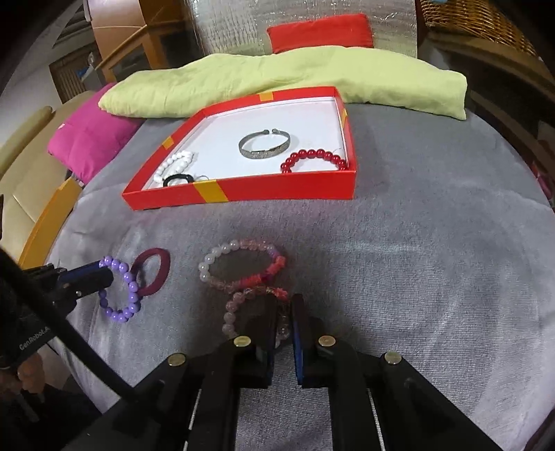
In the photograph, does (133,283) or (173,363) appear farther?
(133,283)

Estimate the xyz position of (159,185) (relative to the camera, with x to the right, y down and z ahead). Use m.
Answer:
(-0.162, -0.079, 0.241)

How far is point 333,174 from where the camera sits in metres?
0.152

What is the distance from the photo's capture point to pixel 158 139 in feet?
1.234

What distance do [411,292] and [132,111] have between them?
0.637 meters

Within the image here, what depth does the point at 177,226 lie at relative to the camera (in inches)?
7.51

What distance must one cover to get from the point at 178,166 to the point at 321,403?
11.24 inches

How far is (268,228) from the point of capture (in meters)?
0.168

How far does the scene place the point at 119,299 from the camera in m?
0.157

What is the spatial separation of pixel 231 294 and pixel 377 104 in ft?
1.301

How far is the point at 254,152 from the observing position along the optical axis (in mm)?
216

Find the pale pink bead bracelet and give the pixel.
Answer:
(236,309)

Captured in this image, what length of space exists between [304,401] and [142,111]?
0.605m

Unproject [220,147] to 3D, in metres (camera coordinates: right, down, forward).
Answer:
(-0.083, -0.131, 0.259)

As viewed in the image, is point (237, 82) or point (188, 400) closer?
point (188, 400)

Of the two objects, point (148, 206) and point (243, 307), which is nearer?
point (243, 307)

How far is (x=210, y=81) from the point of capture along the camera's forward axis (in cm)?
32.8

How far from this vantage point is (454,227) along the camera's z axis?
0.455 feet
